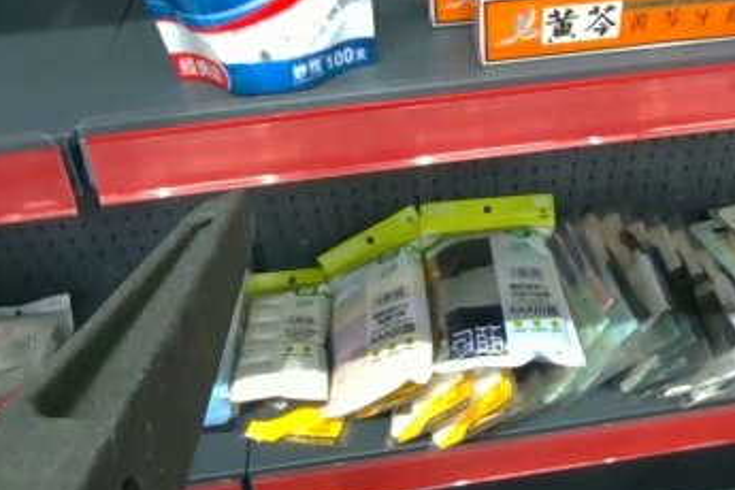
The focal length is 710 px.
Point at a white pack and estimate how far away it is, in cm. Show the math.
Location: (284, 365)
Opposite edges: (243, 335), (327, 335)
Apparent span = 327 - 243 = 84 px
Actual span ≈ 8.7 cm
Distance = focal length · actual span / apparent span = 710 · 8.7 / 84 = 73.5 cm
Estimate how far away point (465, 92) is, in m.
0.406
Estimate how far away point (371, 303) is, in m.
0.739
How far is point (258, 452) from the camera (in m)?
0.696
